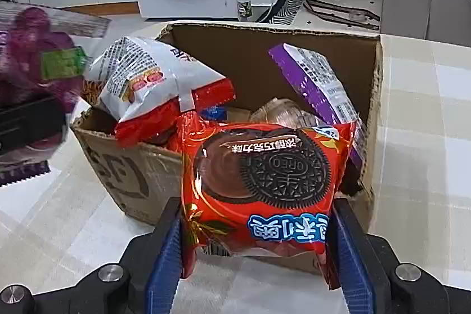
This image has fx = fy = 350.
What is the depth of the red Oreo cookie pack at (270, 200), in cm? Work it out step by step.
True size ≈ 4.8 cm
Opposite edges: (182, 193), (331, 205)
Size in the image = √((331 - 182)² + (205 - 193)²) = 149 px
Distance from the camera = focal length · true size / size in the image = 350 · 4.8 / 149 = 11.3 cm
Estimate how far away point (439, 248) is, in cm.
25.4
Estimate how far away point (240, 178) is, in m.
0.109
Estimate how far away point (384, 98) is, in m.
0.420
